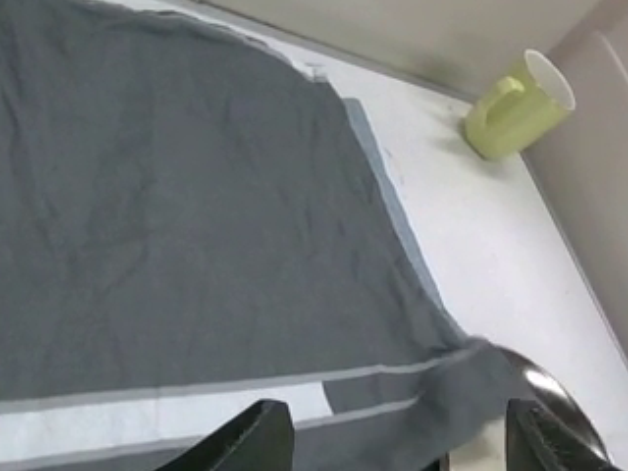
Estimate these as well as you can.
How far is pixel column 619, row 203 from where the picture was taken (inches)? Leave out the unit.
36.2
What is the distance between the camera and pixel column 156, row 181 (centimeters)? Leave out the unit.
54.9
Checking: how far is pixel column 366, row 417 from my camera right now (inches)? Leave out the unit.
21.2
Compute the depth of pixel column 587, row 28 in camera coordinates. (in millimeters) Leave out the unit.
968
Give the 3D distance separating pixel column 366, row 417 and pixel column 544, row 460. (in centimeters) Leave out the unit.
44.9
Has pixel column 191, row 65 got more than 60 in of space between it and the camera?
no
